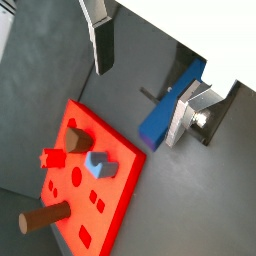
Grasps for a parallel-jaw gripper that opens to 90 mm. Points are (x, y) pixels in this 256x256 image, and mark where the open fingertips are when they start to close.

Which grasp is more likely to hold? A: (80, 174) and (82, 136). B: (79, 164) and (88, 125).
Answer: B

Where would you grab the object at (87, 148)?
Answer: [[79, 160], [82, 122]]

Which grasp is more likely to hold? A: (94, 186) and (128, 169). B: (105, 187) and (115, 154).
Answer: B

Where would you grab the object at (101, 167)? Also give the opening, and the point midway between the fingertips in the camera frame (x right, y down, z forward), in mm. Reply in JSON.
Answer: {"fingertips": [[98, 181], [107, 148]], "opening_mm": 52, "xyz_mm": [-43, 53, 307]}

